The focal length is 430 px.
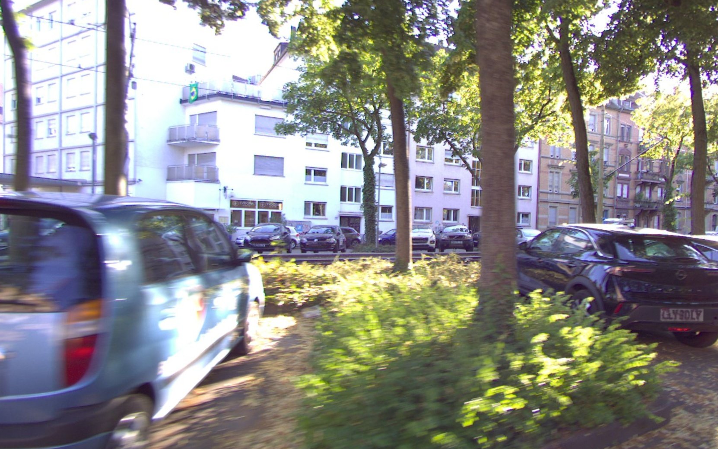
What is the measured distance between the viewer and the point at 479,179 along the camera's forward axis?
132 inches

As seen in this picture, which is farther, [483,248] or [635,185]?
[635,185]

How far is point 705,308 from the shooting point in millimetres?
4991

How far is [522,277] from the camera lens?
7.38 metres

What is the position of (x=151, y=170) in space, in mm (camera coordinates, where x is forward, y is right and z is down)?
(32211, -15346, -3879)

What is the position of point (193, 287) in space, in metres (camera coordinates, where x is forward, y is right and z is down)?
(3.09, -1.19, 0.43)

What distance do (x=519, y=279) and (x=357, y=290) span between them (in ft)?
10.5

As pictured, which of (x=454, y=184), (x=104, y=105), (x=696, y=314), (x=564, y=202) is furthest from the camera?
(x=564, y=202)

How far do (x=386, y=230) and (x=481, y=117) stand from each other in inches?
1136

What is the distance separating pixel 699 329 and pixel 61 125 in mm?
43224

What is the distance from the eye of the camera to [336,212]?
36242 millimetres

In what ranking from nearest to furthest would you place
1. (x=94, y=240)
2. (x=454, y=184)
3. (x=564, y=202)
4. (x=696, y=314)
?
(x=94, y=240), (x=696, y=314), (x=454, y=184), (x=564, y=202)

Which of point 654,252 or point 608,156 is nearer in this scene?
point 654,252

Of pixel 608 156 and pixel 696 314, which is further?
pixel 608 156

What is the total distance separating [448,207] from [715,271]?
121ft

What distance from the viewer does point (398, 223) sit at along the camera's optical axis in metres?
8.86

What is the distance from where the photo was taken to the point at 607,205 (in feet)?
168

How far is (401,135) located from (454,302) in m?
5.26

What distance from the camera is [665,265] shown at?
5066 millimetres

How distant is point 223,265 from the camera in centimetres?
403

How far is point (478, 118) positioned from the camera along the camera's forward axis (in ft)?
11.2

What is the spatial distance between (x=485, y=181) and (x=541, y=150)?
156ft

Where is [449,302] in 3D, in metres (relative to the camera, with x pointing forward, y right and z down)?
(4.46, 0.95, 0.79)
